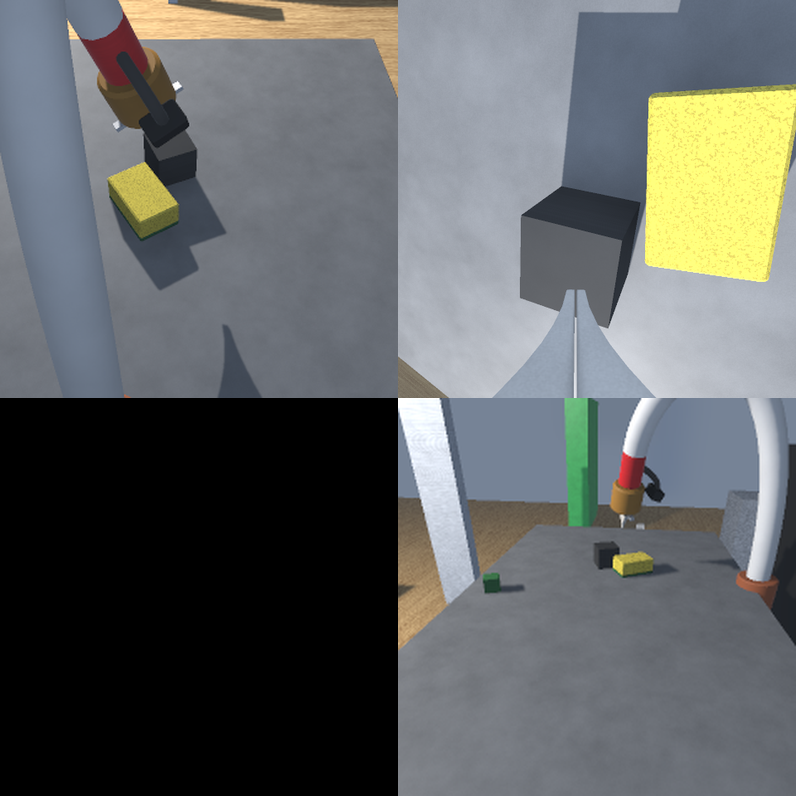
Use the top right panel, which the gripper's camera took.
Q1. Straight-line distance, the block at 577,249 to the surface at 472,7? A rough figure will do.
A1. 17 cm

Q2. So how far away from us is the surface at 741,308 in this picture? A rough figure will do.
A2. 20 cm

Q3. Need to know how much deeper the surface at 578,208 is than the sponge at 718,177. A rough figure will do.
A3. 4 cm

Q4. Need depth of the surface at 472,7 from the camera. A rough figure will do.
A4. 18 cm

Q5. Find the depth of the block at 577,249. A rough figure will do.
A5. 15 cm

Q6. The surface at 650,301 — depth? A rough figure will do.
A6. 21 cm

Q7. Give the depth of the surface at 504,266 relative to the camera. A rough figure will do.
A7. 24 cm

